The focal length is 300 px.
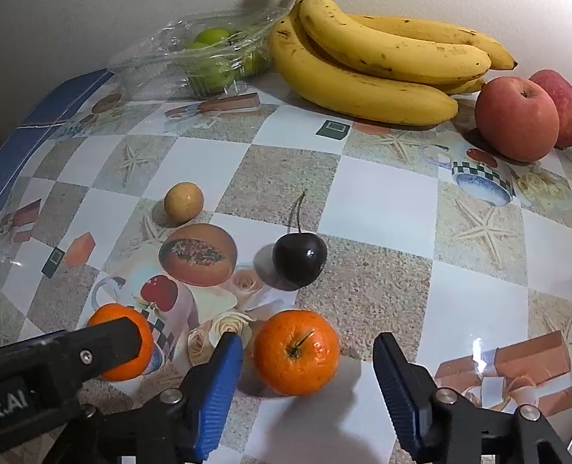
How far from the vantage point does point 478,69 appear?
16.9 cm

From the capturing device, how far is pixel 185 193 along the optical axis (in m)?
0.172

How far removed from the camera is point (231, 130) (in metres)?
0.229

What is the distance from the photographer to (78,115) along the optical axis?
1.049ft

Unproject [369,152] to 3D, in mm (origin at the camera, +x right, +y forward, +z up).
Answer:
(57, 197, 56)

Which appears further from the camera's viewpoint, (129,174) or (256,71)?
(256,71)

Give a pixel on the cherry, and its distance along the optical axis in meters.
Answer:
(299, 253), 0.143 meters

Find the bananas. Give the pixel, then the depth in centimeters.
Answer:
(375, 64), 18.8 centimeters

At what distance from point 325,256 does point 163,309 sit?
95 mm

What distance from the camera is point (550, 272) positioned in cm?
13.4

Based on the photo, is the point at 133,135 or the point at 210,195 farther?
the point at 133,135

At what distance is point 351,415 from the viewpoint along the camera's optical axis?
116mm

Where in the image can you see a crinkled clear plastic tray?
(189, 59)

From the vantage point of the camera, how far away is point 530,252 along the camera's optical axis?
0.144 meters

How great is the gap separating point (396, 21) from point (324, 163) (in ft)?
0.506

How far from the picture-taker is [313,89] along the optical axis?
218 millimetres

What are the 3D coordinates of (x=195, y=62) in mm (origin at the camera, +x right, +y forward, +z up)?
(-86, 239, 160)

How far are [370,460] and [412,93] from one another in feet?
0.762

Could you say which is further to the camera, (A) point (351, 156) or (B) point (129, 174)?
(B) point (129, 174)

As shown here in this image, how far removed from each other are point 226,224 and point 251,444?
0.409ft

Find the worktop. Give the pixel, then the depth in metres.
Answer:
(404, 200), 0.172 metres

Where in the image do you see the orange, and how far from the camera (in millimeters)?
[295, 352], 109 millimeters
